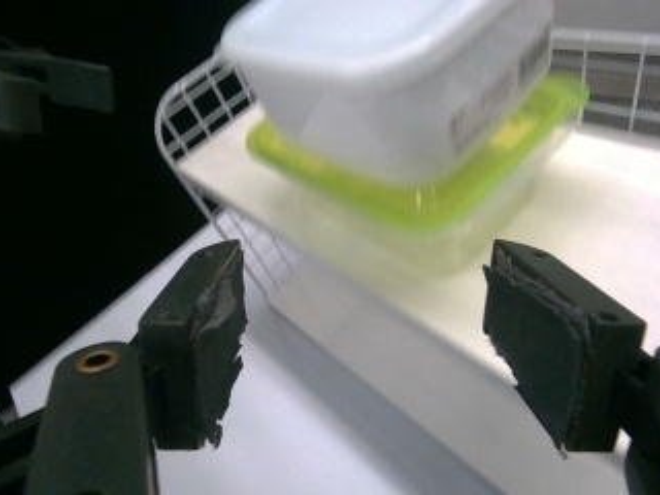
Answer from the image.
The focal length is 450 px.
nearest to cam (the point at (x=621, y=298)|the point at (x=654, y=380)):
point at (x=654, y=380)
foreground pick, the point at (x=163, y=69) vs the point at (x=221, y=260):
point at (x=221, y=260)
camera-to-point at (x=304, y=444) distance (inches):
15.4
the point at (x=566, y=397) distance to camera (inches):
2.9
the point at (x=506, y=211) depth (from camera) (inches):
9.0
